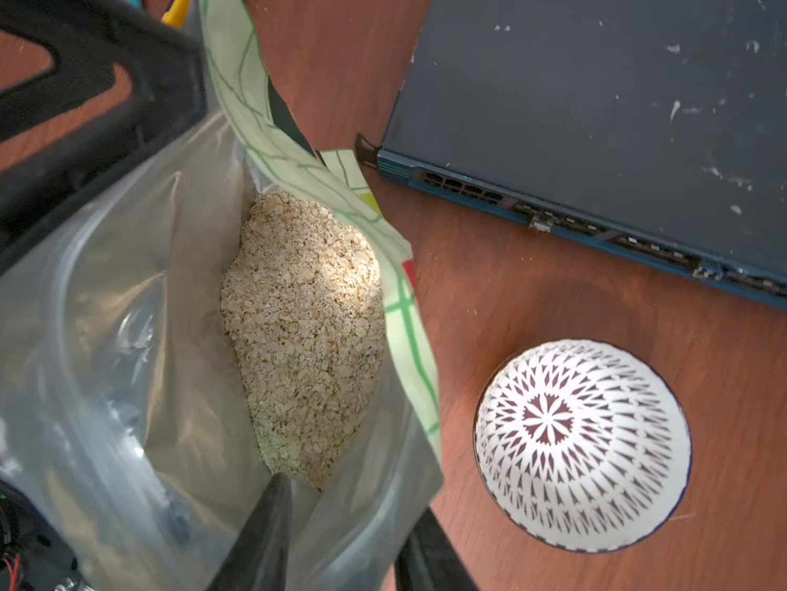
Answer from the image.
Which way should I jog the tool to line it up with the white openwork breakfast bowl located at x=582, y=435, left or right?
right

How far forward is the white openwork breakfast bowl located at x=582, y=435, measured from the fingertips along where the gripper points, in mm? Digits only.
115

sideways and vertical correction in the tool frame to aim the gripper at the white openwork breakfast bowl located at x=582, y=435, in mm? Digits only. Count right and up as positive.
161, -102

